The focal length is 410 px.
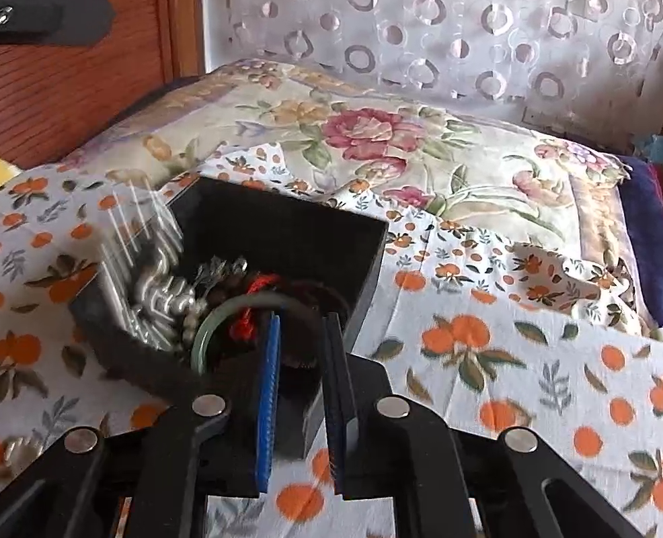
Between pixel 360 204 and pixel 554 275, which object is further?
pixel 360 204

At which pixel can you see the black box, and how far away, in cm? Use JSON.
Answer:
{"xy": [288, 228], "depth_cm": 24.9}

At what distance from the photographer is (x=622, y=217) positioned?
0.858 meters

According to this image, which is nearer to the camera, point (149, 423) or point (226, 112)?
point (149, 423)

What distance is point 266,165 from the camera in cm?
83.5

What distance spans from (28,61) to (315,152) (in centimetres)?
73.4

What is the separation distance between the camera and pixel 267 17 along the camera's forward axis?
1.825m

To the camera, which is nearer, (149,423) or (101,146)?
(149,423)

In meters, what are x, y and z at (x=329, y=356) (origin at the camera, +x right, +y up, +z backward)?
(0.000, -0.021, -0.099)

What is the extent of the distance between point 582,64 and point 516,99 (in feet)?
1.267

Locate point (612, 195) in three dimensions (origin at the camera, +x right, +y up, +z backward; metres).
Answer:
(0.761, 0.172, -0.915)

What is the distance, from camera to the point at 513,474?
0.199 feet

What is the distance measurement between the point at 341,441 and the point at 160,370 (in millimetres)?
120

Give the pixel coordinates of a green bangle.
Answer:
(235, 322)

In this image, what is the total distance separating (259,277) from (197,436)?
0.163 m

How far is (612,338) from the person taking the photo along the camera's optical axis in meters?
0.242

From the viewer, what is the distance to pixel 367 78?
1906mm

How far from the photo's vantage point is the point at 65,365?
20.5 centimetres

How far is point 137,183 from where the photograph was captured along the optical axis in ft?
2.417
